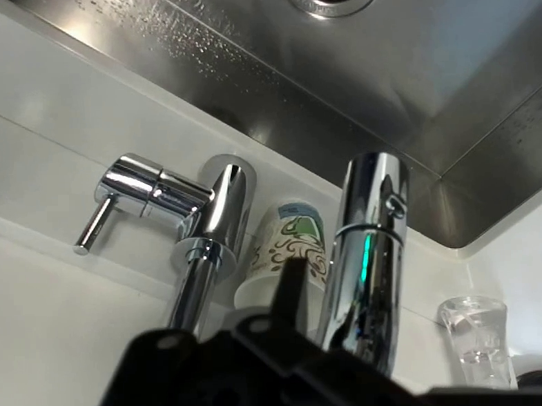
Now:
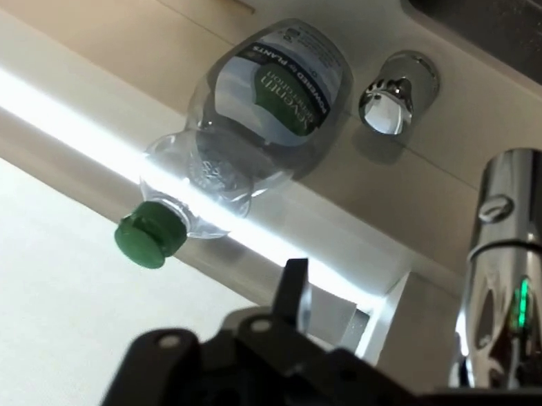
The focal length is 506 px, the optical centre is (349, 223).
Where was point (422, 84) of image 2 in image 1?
out of view
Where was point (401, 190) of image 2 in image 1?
out of view
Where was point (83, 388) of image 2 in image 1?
out of view
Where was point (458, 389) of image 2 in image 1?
on the gripper
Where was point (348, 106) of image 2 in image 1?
out of view
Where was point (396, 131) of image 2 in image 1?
out of view
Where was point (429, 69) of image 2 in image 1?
out of view
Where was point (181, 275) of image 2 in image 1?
out of view
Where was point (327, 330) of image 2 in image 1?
out of view
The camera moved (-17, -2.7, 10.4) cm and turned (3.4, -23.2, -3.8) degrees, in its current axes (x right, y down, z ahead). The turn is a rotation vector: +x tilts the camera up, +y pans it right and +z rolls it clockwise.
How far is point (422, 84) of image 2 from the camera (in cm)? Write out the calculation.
In image 1: out of view, so can't triangulate
Depth ≈ 36.6 cm
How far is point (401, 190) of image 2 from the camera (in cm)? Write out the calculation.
In image 1: out of view, so can't triangulate
Depth ≈ 40.2 cm
